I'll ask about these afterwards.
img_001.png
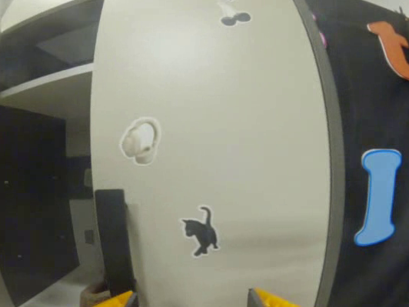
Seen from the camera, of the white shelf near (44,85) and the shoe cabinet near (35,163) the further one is the shoe cabinet.
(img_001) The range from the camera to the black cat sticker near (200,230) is 0.233 m.
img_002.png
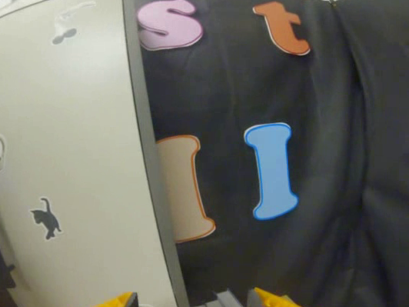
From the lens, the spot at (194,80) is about 0.645 m away.
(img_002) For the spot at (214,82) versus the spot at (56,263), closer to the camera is the spot at (56,263).
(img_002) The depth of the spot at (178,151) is 0.623 m.
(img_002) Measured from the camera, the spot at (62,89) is 0.258 m away.
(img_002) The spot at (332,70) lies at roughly 0.737 m from the camera.
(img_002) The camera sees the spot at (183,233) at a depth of 0.617 m.
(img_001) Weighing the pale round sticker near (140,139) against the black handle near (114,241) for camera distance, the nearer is the black handle.
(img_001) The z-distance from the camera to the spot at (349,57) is 0.585 m.
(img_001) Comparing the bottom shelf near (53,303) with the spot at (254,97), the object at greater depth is the bottom shelf near (53,303).
